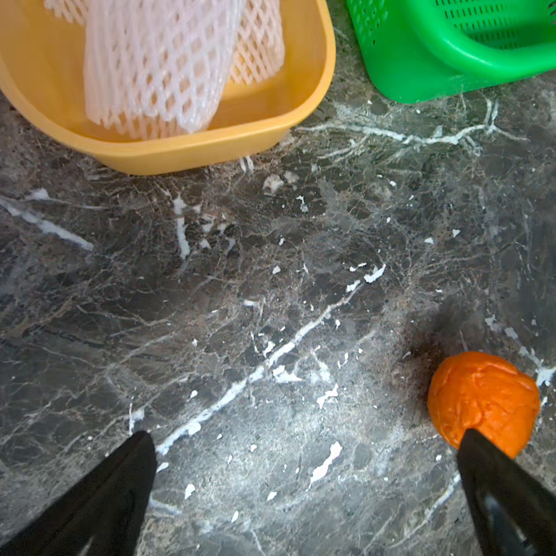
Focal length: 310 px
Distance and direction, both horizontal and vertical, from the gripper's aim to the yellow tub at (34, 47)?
Left by 143 mm; up by 112 mm.

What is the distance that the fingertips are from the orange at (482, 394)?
157 mm.

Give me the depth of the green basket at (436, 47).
162 mm.

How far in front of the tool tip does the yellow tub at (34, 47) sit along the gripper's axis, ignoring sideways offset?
136 mm.

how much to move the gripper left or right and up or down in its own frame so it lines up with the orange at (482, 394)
Right by 115 mm; down by 69 mm.

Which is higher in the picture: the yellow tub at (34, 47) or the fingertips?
The yellow tub at (34, 47).

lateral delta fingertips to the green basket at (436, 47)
Right by 69 mm.

